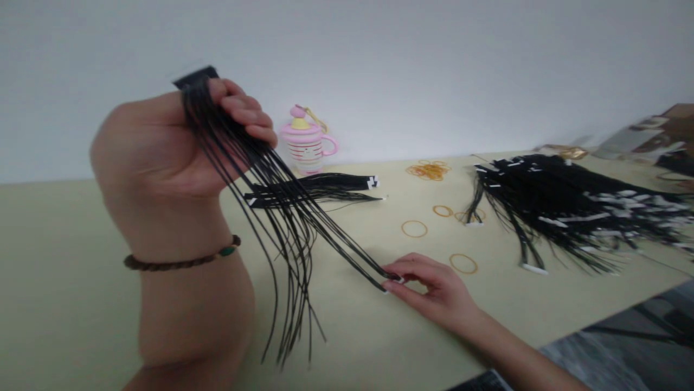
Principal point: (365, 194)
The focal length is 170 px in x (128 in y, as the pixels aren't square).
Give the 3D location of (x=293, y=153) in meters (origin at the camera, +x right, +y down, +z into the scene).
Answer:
(-0.190, -0.142, 0.450)

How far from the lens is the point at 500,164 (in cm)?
56.0

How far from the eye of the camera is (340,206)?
0.386 metres

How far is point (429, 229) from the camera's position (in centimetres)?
35.7

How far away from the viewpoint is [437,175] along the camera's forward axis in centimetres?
55.4

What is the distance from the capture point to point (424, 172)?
22.23 inches

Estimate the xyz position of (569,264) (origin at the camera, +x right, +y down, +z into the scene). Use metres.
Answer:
(0.356, 0.162, 0.301)

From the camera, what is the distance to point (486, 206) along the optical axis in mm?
428

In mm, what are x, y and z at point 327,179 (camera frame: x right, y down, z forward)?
(-108, -58, 483)

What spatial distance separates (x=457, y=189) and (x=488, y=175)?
0.484ft

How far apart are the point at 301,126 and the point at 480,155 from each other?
0.723 m

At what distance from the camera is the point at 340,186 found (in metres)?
0.460

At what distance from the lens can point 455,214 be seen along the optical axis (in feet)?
1.311

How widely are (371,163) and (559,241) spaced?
525 millimetres

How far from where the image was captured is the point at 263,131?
0.385 ft

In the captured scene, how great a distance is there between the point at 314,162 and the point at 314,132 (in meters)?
0.101
